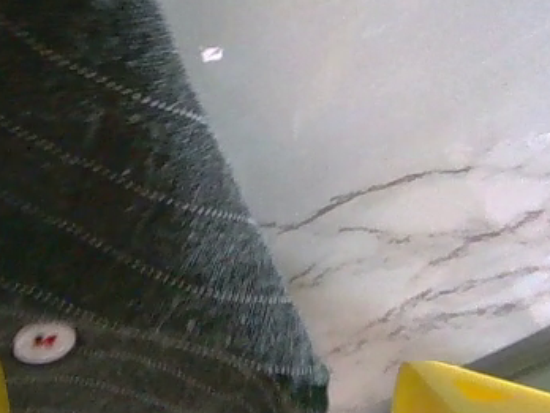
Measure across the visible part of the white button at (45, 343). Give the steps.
True size ≈ 1.2 cm
Edge pixels: (13, 343), (75, 343)
Size in the image = 75 - 13 = 62 px
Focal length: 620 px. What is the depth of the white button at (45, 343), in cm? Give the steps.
Depth = focal length · true size / size in the image = 620 · 1.2 / 62 = 12.0 cm
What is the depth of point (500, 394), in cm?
7.7
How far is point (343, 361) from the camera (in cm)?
14.9
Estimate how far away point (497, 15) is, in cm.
9.8
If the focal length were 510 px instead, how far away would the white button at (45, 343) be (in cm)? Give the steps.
Depth = focal length · true size / size in the image = 510 · 1.2 / 62 = 9.9 cm
